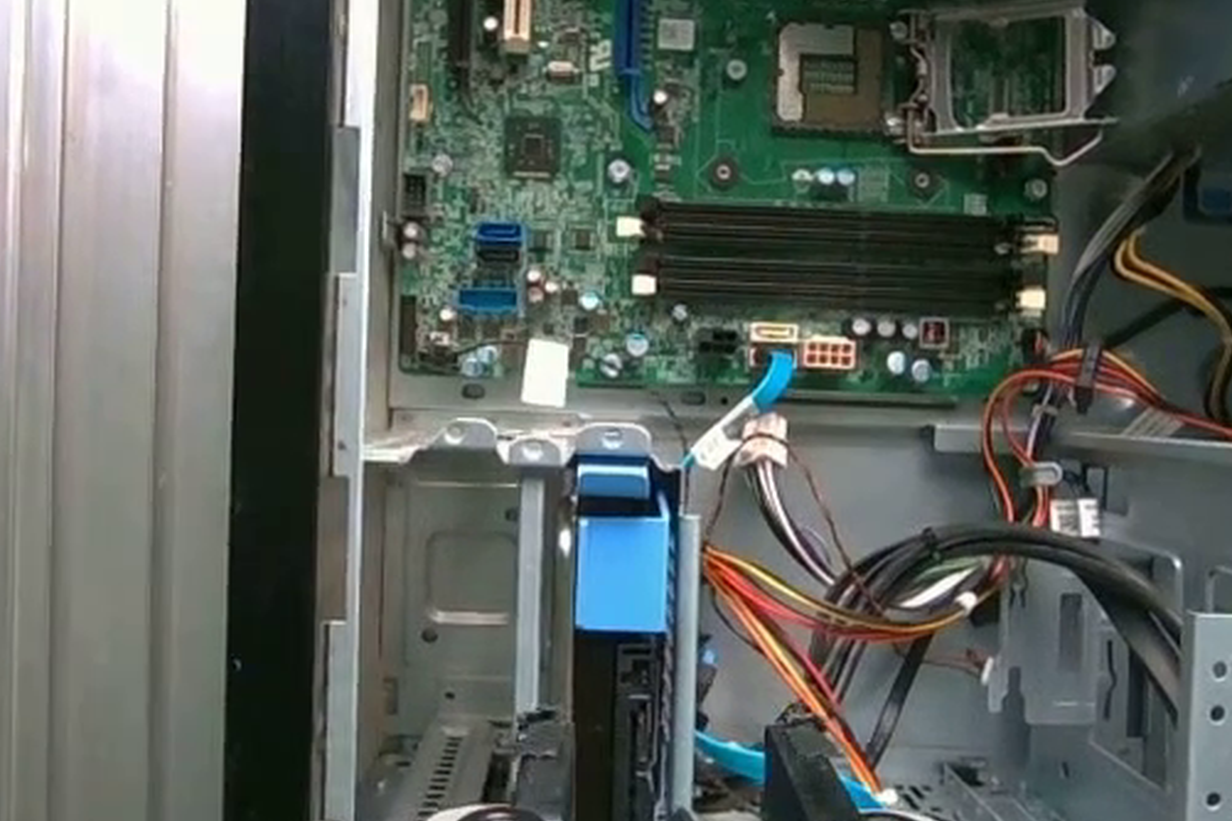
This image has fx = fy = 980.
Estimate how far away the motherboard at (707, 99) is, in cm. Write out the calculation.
Real size ~ 24.5 cm
Edges: (404, 99), (1090, 99)
Size in the image = 1090 - 404 = 686 px
Distance = focal length * real size / size in the image = 980 * 24.5 / 686 = 35.0 cm
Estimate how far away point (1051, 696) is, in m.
0.323
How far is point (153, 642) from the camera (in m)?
0.379
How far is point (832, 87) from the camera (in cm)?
36.2
